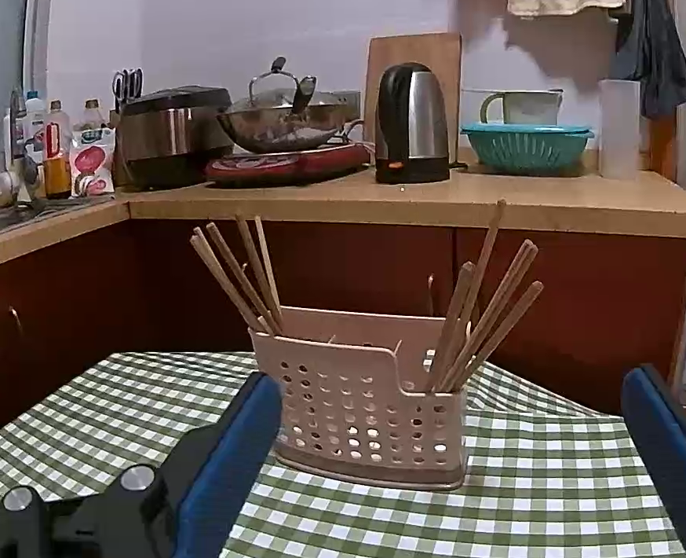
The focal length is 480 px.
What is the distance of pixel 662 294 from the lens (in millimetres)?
610

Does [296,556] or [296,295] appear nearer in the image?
[296,556]

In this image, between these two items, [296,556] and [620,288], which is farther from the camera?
[620,288]

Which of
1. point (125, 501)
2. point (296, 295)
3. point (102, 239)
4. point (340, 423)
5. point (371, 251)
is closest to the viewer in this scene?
point (125, 501)

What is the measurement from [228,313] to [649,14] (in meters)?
1.150

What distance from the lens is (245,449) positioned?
0.334 ft

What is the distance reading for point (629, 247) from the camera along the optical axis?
0.611 m

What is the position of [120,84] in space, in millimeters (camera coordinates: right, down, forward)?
(-664, -526, 1195)

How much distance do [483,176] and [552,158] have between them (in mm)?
147

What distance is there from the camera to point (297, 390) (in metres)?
0.410

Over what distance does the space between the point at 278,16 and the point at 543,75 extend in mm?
807

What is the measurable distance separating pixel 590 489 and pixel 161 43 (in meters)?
1.791

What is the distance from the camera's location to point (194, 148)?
110.9cm

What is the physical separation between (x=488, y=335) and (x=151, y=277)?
0.891 meters

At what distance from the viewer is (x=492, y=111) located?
38.52 inches

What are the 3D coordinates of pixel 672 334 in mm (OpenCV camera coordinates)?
(505, 96, 621)

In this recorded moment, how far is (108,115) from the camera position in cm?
125.4

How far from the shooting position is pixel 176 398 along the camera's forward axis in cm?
58.3

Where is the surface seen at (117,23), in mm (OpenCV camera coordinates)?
(-873, -879, 1435)

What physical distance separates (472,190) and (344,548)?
611 mm

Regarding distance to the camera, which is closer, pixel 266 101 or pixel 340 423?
pixel 340 423

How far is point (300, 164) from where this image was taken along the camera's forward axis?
3.083 feet

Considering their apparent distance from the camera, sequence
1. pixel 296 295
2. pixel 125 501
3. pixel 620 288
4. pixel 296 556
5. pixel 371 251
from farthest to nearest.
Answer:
pixel 296 295 → pixel 371 251 → pixel 620 288 → pixel 296 556 → pixel 125 501
